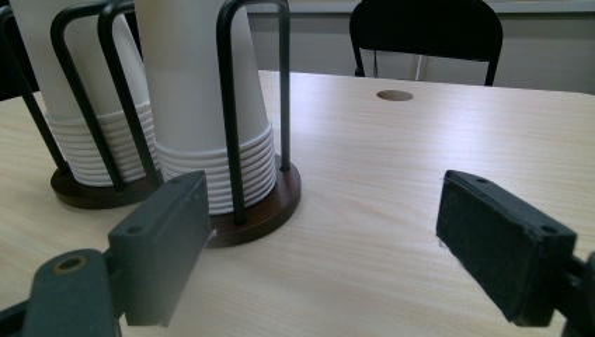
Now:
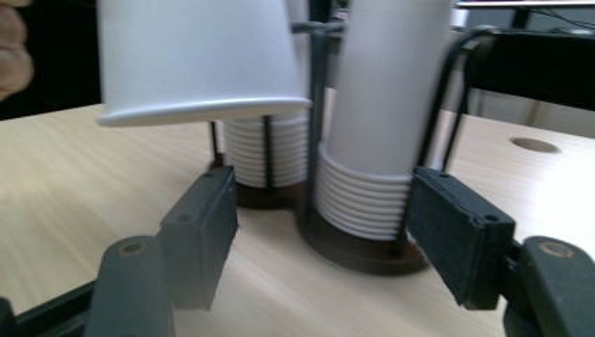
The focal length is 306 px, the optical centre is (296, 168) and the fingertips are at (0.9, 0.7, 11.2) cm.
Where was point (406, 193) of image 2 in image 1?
[228, 163]
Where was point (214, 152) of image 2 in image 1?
[55, 160]
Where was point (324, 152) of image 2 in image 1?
[154, 140]
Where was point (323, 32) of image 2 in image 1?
[111, 10]
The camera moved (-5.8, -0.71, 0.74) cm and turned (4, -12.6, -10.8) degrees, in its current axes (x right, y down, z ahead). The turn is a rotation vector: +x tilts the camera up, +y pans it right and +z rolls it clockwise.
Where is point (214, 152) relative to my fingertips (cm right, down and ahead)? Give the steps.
Match in image 1: (55, 160)
Lens distortion: small
With the camera's turn undone = (55, 160) rotated by (-4, 12.6, 10.8) degrees = (152, 148)
Shift in x = 152 - 214 = -62 px
Pixels from centre = 152 - 296 = -144 px
Depth = (focal length * move right - pixels from centre * move ahead) / shift = (306 * (-5.8) - (-144) * 0.74) / (-62) = (-1774.8 - (-106.56)) / (-62) = -1668.24 / (-62) = 26.9 cm
Right of the camera = (x - centre x) * depth / focal length = (214 - 296) * 26.9 / 306 = -7.2 cm
Down from the camera = (y - centre y) * depth / focal length = (152 - 168) * 26.9 / 306 = -1.4 cm
Offset = (right, down, depth) - fingertips = (-7.2, -1.4, 26.9) - (0.9, 0.7, 11.2) = (-8.1, -2.1, 15.7) cm
Between the fingers? no
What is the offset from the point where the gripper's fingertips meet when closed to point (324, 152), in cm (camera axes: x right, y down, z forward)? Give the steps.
Match in image 1: (154, 140)
Lens distortion: small
With the camera's turn undone = (154, 140) rotated by (-4, 12.6, 10.8) degrees = (235, 145)
Shift in x = 235 - 324 = -89 px
Pixels from centre = 235 - 296 = -61 px
Depth = (focal length * move right - pixels from centre * move ahead) / shift = (306 * (-5.8) - (-61) * 0.74) / (-89) = (-1774.8 - (-45.14)) / (-89) = -1729.66 / (-89) = 19.4 cm
Right of the camera = (x - centre x) * depth / focal length = (324 - 296) * 19.4 / 306 = 1.8 cm
Down from the camera = (y - centre y) * depth / focal length = (152 - 168) * 19.4 / 306 = -1.0 cm
Offset = (right, down, depth) - fingertips = (1.8, -1.0, 19.4) - (0.9, 0.7, 11.2) = (0.9, -1.7, 8.2) cm
Between the fingers? no
